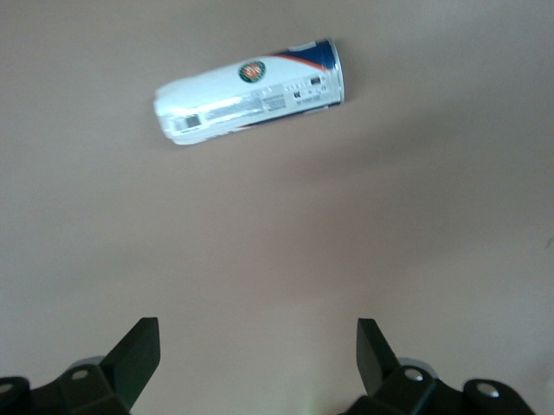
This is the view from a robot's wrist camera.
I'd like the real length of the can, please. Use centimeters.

Around 20.9 centimeters

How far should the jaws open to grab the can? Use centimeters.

Around 6.8 centimeters

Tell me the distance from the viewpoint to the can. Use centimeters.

Around 35.9 centimeters

